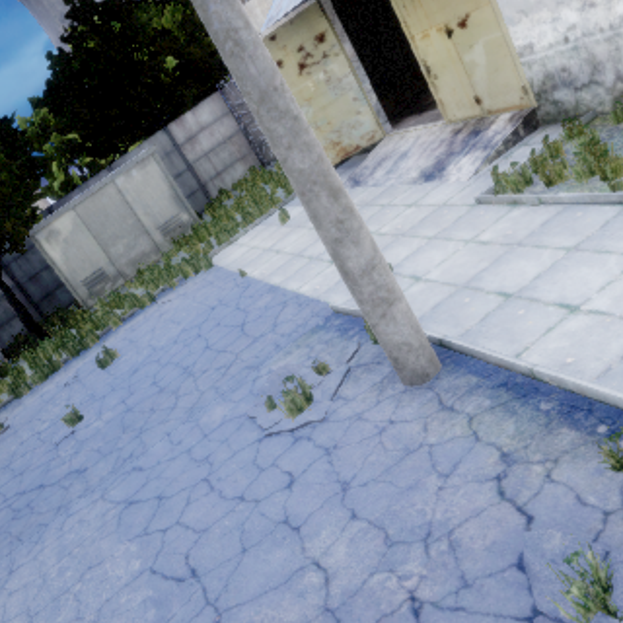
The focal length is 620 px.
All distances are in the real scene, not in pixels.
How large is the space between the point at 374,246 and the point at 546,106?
24.6 ft

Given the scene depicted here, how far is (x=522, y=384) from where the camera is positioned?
6521 millimetres

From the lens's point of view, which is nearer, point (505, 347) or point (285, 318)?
point (505, 347)

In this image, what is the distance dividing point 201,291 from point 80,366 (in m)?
3.88

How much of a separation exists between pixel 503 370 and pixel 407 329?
1077 mm

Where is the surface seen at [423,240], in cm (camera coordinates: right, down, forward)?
(184, -117, 1117)

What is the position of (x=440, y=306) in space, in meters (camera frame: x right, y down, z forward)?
(1.70, -0.03, 8.79)

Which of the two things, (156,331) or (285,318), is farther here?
(156,331)

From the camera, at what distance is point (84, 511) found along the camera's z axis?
29.1 feet

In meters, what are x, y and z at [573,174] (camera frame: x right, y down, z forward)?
(3.86, -2.01, 10.16)

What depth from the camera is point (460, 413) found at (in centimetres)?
659

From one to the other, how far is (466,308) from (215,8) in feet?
15.5

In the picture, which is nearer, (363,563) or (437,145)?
(363,563)

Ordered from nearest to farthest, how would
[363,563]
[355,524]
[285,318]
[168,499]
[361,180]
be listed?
1. [363,563]
2. [355,524]
3. [168,499]
4. [285,318]
5. [361,180]

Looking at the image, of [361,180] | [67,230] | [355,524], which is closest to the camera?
[355,524]

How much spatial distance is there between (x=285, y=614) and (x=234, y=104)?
81.1ft

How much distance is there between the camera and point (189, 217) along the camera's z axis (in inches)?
913

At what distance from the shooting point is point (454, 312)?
27.8ft

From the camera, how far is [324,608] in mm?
5193

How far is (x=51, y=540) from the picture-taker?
28.2ft

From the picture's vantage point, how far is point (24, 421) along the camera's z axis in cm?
1453

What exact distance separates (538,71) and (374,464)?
29.3 ft

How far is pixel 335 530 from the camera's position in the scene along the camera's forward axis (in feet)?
19.5
